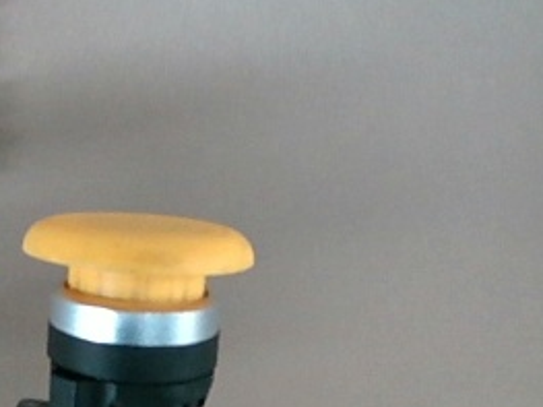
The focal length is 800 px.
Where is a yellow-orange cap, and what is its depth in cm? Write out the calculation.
Pixel: (124, 257)
Edge pixels: (46, 261), (252, 261)
Size in the image = 252 − 46 = 206 px
Real size ≈ 3.6 cm
Distance from the camera = focal length × real size ÷ size in the image = 800 × 3.6 ÷ 206 = 14.0 cm
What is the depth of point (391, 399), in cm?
38.3
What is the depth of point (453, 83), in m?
0.346
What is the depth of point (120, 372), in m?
0.131
